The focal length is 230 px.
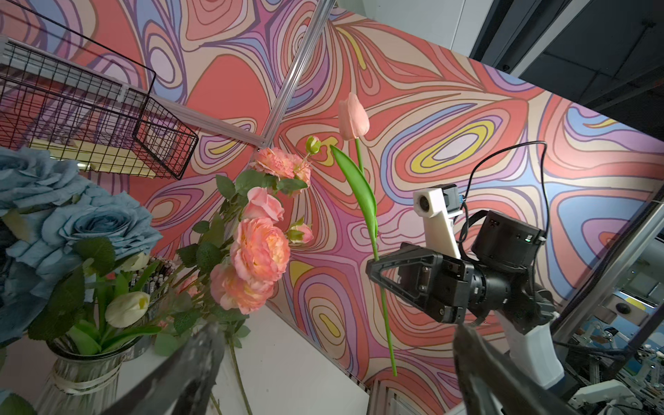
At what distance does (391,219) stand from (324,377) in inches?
18.70

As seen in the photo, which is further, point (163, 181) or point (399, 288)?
point (163, 181)

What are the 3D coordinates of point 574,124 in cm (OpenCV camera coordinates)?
(61.1, -18.9, 58.7)

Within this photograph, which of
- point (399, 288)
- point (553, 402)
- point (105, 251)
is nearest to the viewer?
point (553, 402)

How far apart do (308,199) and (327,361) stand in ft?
1.614

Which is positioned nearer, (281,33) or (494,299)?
(494,299)

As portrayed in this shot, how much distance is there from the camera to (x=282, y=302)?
0.879m

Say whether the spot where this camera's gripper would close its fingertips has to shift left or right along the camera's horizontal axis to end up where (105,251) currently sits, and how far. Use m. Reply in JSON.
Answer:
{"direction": "left", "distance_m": 0.196}

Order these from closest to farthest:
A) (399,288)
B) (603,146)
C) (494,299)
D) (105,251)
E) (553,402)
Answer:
1. (553,402)
2. (105,251)
3. (399,288)
4. (494,299)
5. (603,146)

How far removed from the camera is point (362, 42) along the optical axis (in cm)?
73.4

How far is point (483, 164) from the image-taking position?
648mm

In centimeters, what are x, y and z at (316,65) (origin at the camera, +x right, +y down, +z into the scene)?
(-5.7, -44.2, 79.0)

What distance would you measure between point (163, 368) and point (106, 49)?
0.567 m

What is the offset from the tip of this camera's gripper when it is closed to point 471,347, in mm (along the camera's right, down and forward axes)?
(48, -4, -15)

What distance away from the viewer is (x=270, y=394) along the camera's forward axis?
55.1cm

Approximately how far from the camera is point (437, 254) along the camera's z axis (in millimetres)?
282

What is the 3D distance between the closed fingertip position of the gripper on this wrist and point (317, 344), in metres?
0.858

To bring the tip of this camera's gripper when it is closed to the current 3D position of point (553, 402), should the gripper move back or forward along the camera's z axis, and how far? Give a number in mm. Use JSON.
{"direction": "back", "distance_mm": 35}

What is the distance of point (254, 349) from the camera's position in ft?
2.066

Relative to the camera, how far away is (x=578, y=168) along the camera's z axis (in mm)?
589

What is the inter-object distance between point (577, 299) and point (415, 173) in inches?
19.75

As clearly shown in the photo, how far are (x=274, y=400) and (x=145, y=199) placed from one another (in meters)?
0.567

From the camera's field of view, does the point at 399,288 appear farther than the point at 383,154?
No

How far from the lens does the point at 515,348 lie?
389 mm

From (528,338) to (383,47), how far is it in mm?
752

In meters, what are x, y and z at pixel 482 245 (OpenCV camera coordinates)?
(0.210, 0.055, 0.326)

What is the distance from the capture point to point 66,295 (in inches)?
6.86
